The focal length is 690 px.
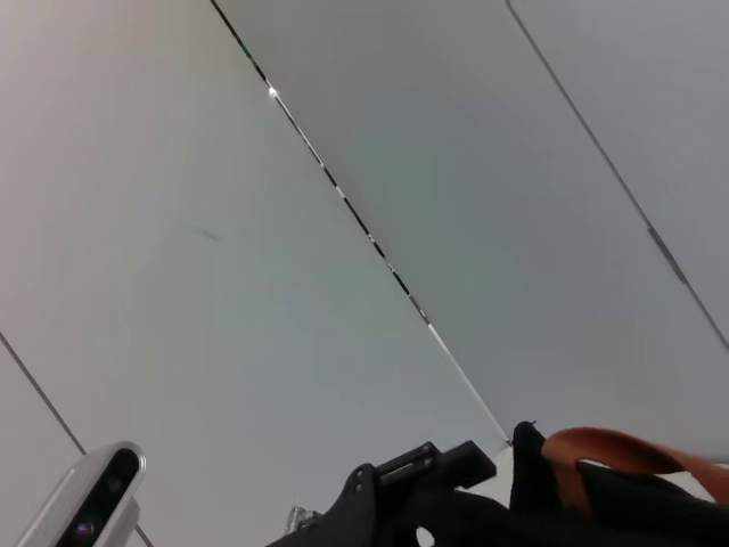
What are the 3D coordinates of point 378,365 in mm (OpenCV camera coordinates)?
(8, 109, 830)

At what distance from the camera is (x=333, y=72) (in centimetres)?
71.3

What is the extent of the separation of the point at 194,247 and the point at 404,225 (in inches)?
9.39

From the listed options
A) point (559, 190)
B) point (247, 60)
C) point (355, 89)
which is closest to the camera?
point (559, 190)

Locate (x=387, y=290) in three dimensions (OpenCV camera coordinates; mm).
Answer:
(19, 18, 844)

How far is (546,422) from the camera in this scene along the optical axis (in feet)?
2.528

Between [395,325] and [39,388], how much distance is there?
1.299 ft

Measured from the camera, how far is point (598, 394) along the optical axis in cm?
67.3

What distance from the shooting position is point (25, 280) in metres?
0.723

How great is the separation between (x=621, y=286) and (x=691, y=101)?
0.178m

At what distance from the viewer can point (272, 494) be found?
2.543 ft

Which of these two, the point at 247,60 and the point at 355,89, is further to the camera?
the point at 247,60

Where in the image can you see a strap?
[615,449]

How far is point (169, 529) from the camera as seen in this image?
738 millimetres

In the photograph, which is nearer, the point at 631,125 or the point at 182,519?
the point at 631,125

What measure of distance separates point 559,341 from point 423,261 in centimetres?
18.4

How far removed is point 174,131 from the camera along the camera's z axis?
0.784 metres

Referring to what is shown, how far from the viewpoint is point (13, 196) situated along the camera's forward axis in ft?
2.388
